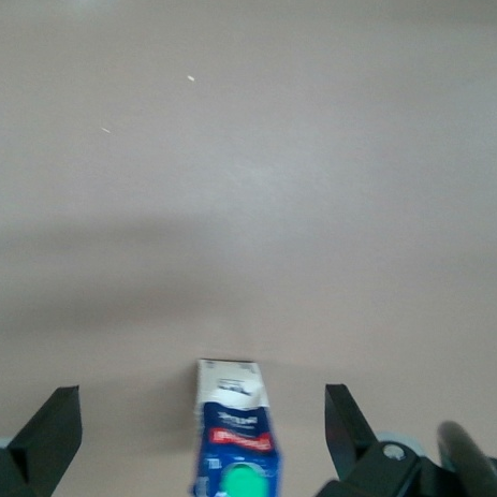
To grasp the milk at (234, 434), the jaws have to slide right.
